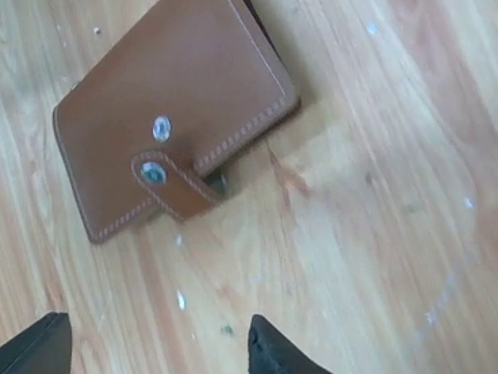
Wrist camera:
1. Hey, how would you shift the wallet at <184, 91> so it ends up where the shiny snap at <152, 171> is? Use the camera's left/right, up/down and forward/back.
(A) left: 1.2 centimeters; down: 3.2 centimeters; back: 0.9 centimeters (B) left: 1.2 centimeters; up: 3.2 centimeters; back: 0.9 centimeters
A
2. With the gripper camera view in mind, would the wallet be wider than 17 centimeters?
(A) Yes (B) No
B
